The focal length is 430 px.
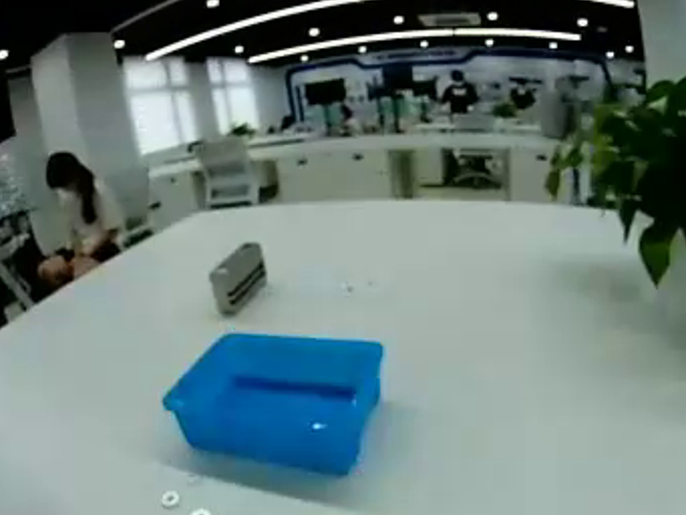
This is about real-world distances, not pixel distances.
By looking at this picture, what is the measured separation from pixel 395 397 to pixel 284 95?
21.329ft

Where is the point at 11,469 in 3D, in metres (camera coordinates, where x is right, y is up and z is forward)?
(-0.337, -0.201, 0.294)

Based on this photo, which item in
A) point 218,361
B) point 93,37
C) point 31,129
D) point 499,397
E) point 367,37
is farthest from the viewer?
point 367,37

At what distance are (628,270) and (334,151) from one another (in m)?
2.30

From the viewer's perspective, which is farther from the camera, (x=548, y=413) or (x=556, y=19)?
(x=556, y=19)

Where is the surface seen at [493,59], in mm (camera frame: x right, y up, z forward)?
(2069, 2768, 5144)

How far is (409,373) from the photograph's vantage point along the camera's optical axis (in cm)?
41.4

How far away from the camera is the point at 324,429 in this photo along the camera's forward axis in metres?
0.28

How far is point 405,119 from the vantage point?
532.2 centimetres

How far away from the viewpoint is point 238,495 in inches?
10.98

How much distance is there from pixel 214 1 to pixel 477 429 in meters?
4.77

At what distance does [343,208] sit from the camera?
3.647 ft

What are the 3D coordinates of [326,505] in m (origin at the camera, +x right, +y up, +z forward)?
(-0.009, -0.176, 0.266)

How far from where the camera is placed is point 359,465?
0.995 ft

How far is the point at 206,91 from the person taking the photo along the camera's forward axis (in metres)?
5.97

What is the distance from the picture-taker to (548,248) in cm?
71.5

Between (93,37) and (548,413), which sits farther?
(93,37)

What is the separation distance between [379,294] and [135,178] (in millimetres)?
2047

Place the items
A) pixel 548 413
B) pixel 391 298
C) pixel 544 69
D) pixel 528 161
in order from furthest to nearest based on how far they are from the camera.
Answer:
pixel 544 69
pixel 528 161
pixel 391 298
pixel 548 413

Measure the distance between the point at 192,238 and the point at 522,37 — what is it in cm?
572.4

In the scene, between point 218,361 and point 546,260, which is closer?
point 218,361

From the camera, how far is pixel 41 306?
0.72m

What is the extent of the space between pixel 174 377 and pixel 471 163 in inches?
187.64
